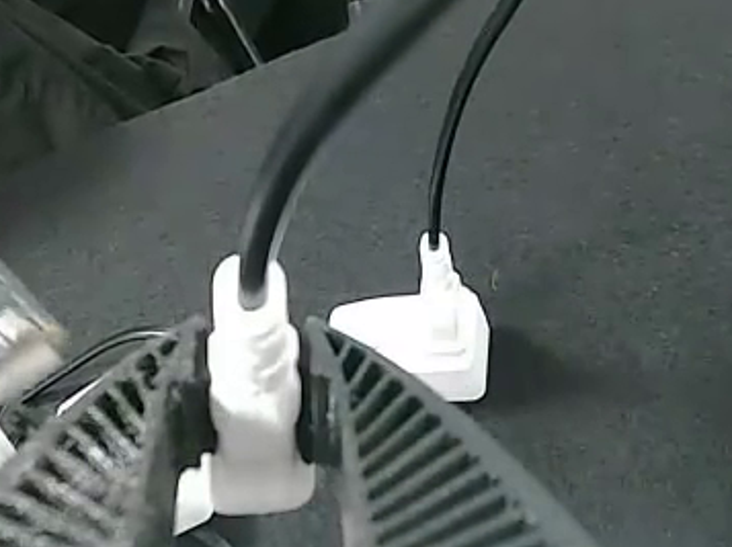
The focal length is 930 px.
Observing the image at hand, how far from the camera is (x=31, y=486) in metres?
0.099

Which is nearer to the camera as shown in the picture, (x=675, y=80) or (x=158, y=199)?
(x=675, y=80)

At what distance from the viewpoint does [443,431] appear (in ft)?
0.356

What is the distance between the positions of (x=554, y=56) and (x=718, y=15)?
0.059 metres

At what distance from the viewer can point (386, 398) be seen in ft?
0.387

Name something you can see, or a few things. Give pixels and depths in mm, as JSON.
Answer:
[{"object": "white two-prong plug", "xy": [255, 414], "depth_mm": 127}]

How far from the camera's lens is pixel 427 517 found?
97 millimetres

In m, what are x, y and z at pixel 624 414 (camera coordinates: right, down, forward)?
(0.071, 0.039, 0.262)

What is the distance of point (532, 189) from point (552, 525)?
239 mm

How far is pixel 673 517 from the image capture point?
241 mm

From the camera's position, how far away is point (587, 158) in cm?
32.4

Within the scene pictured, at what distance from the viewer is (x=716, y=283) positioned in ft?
0.906

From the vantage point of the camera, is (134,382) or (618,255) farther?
(618,255)

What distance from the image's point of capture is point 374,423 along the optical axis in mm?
114

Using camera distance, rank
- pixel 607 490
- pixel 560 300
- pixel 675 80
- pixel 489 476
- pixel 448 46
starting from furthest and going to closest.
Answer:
pixel 448 46
pixel 675 80
pixel 560 300
pixel 607 490
pixel 489 476

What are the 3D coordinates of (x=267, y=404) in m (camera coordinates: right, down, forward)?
(-0.013, 0.018, 0.126)

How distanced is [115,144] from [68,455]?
13.75 inches

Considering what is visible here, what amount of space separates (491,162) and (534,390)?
3.82 inches
